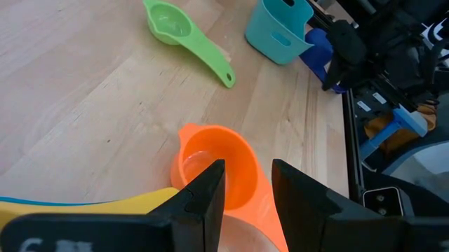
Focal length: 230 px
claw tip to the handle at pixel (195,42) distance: 20.0 centimetres.
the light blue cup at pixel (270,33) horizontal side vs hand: Right.
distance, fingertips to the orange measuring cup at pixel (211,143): 9.8 centimetres.
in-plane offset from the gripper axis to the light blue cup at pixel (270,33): Right: 5.3 centimetres, then up: 7.3 centimetres.
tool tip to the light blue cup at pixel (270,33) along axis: 26.2 centimetres.
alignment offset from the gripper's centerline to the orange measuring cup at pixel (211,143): Left: 2.4 centimetres, then down: 2.7 centimetres.
